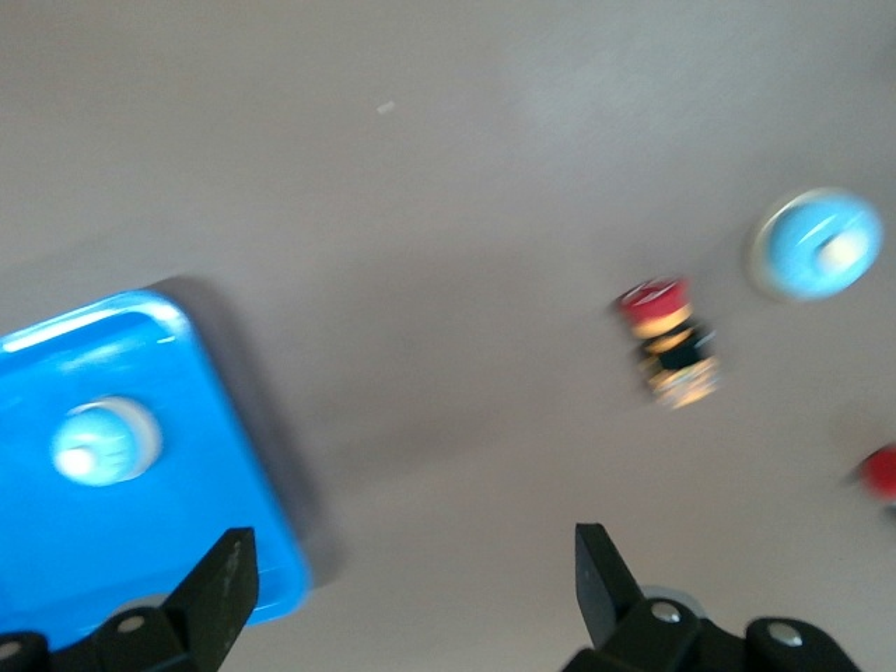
Q1. Sideways adjustment for the blue tray @ (86,549) in m? Digits only. Positive means right.
A1. -0.284

Q2. If we only count the gripper's forward direction, how far is the blue tray @ (86,549) from the fingertips in m? Digits only.
A2. 0.260

